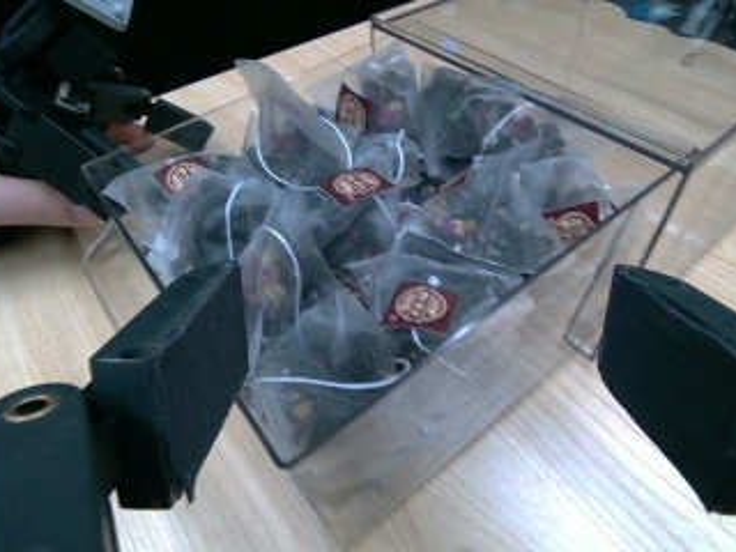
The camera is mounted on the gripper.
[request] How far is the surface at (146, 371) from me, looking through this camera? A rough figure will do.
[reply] From the viewpoint of this photo, the surface at (146, 371) is 6 cm away.
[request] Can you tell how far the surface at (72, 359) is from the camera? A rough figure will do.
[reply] The surface at (72, 359) is at a depth of 25 cm.
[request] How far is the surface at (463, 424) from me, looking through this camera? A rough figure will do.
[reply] From the lens, the surface at (463, 424) is about 18 cm away.
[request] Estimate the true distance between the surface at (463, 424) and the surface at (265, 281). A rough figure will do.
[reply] From the surface at (463, 424) to the surface at (265, 281) it is 9 cm.
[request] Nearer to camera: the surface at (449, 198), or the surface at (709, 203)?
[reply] The nearer to the camera, of the surface at (449, 198) and the surface at (709, 203), is the surface at (449, 198).
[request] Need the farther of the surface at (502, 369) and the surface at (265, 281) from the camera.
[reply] Given the surface at (502, 369) and the surface at (265, 281), the farther one from the lens is the surface at (502, 369).
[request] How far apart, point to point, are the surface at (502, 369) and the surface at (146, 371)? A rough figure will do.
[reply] The direct distance between the surface at (502, 369) and the surface at (146, 371) works out to 14 cm.
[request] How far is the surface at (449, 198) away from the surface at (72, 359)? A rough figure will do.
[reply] A string stretched from the surface at (449, 198) to the surface at (72, 359) would measure 20 cm.
